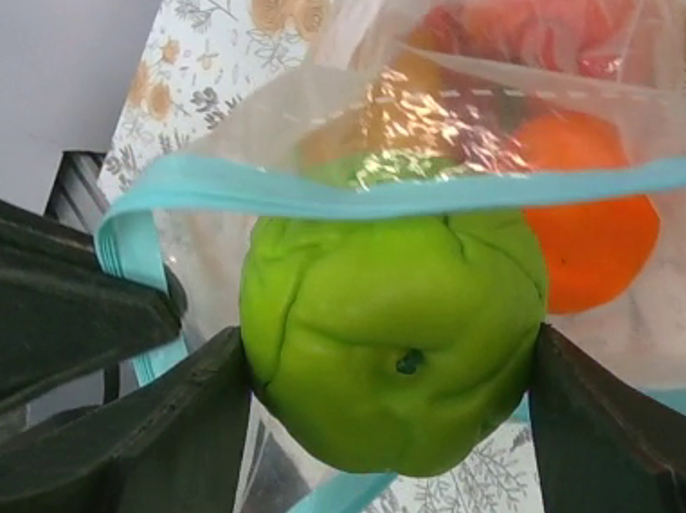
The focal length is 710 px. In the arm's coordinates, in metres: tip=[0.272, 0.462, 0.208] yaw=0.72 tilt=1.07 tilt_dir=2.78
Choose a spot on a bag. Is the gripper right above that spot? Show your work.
Bag: at (483, 155)
Going straight down, the gripper lands at: (392, 343)
Gap right in the image ≈ 0.019 m
Gap up in the image ≈ 0.039 m
Image right, in the arm's axes = (cos(yaw), sin(yaw)) = (cos(0.72), sin(0.72)) = (0.752, 0.659)
Image up, in the arm's axes = (-sin(yaw), cos(yaw)) = (-0.659, 0.752)
Move = gap right × image right + gap up × image up = 0.019 × (0.752, 0.659) + 0.039 × (-0.659, 0.752) = (-0.011, 0.042) m
New position = tip + move = (0.272, 0.462) + (-0.011, 0.042) = (0.261, 0.504) m
Length of the move = √((-0.011)² + 0.042²) = 0.043 m
Lined up (within 0.02 m)? 0.043 ≥ 0.02, so no
